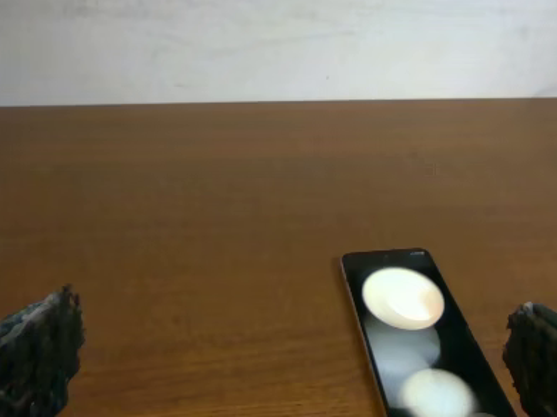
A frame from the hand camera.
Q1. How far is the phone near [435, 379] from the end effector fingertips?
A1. 8.5 in

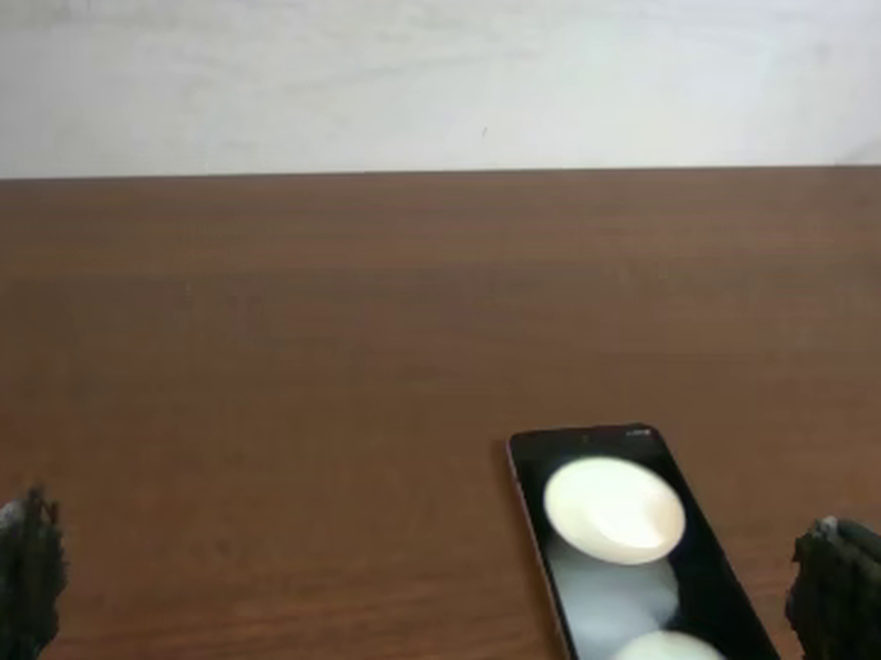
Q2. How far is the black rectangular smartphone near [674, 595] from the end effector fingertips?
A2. 9.0 in

